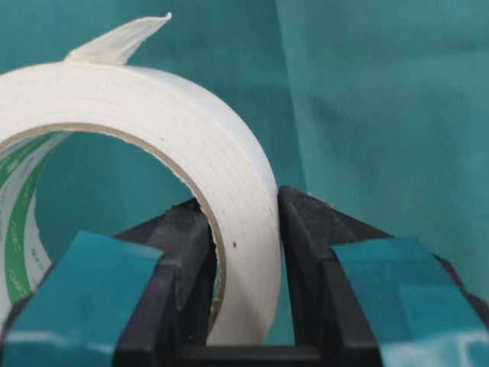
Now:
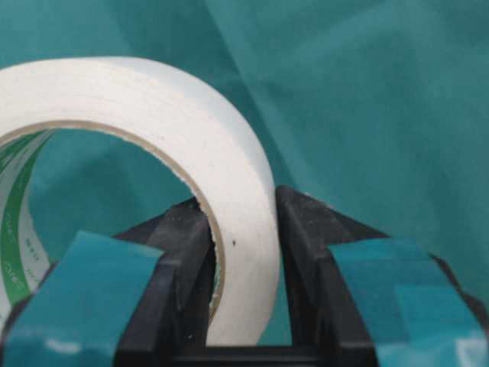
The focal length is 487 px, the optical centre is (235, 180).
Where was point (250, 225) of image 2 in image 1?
moved
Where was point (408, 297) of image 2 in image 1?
on the gripper
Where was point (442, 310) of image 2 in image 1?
on the gripper
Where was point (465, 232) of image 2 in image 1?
out of view
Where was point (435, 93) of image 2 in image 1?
out of view
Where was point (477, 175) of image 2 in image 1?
out of view
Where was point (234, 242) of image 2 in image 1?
moved
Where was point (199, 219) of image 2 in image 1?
on the gripper
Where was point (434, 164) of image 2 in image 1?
out of view
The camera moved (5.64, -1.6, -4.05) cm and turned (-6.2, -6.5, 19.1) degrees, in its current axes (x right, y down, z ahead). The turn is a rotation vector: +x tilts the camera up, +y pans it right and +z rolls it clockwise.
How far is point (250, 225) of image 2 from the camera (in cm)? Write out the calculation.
In image 1: it moved, so can't triangulate
Depth by eye ≈ 12.3 cm
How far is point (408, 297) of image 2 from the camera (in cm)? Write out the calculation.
In image 1: it moves with the camera, so can't triangulate
Depth by eye ≈ 7.6 cm
